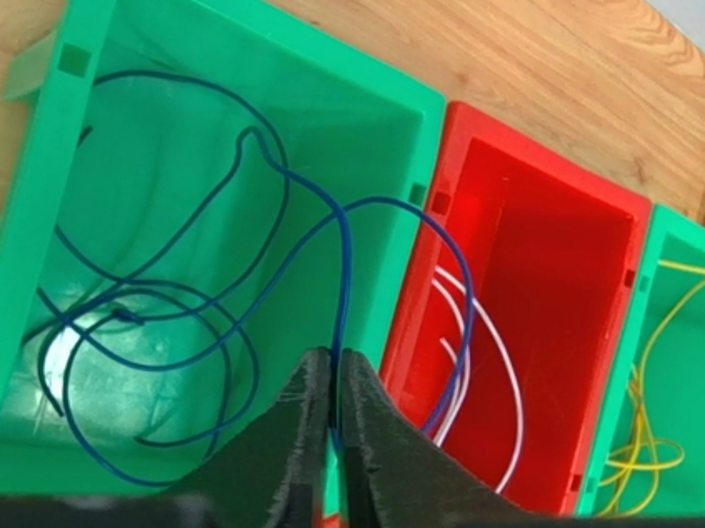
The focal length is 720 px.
(1) Which object lies further away from the lens, the surface at (644, 127) or the surface at (9, 455)?
Solution: surface at (644, 127)
(2) depth from camera for the surface at (642, 275)
Answer in centimeters.
Solution: 30.8
(3) the depth at the surface at (140, 127), in centimeters?
Solution: 25.7
(4) am i right that the surface at (365, 270) is further from camera than the surface at (12, 199)
Solution: Yep
(5) The surface at (365, 270) to the surface at (677, 370), how far, in centimeters?
Solution: 24.2
(6) Depth to the surface at (677, 370), please. Answer in centimeters.
Solution: 39.6
